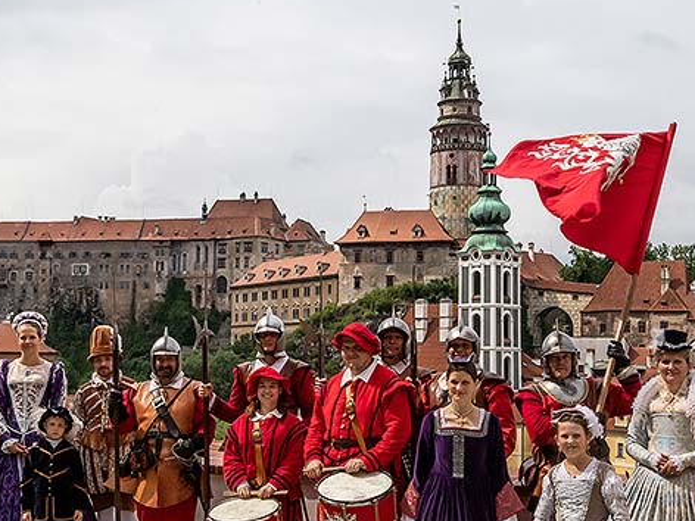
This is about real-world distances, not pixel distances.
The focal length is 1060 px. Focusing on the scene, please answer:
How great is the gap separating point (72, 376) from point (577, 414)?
77031mm

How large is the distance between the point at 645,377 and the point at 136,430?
315cm

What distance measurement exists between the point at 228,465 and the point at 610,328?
248ft

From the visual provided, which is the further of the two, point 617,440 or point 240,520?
point 617,440

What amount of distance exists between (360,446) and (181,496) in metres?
1.38

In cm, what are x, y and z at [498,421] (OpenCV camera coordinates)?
(77, 82, 535)

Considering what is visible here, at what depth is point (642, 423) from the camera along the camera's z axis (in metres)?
5.32

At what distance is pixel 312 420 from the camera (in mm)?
5932

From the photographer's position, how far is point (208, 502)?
644 centimetres

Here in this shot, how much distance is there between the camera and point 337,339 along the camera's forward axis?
5.98m

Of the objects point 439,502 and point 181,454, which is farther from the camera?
point 181,454

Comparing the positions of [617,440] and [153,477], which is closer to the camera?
[153,477]

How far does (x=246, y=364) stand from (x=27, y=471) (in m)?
1.59

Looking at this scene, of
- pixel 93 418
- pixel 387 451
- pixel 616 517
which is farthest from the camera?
pixel 93 418

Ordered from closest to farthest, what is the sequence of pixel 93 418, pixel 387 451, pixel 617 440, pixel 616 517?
pixel 616 517
pixel 387 451
pixel 93 418
pixel 617 440

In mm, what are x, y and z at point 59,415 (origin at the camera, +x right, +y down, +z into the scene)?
(-1856, 1002, 6770)

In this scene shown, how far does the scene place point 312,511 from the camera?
716 cm

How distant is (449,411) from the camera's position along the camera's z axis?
5.31 m

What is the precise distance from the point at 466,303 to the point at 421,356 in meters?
20.1

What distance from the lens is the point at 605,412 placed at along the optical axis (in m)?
5.77

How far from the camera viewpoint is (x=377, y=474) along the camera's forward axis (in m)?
5.57

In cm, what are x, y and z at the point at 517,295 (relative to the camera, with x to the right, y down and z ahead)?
(1150, 237, 7196)

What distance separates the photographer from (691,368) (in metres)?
5.40
